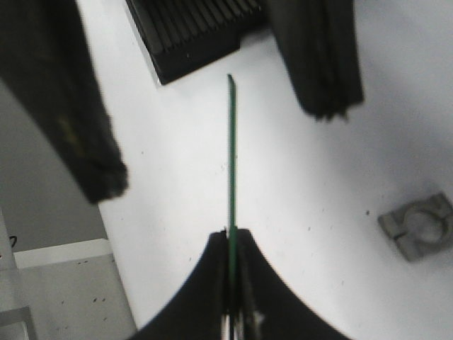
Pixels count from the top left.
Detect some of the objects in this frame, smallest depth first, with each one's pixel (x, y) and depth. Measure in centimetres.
1. gray metal bracket: [420, 229]; 24.7 cm
2. black ribbed plastic box: [180, 37]; 34.1 cm

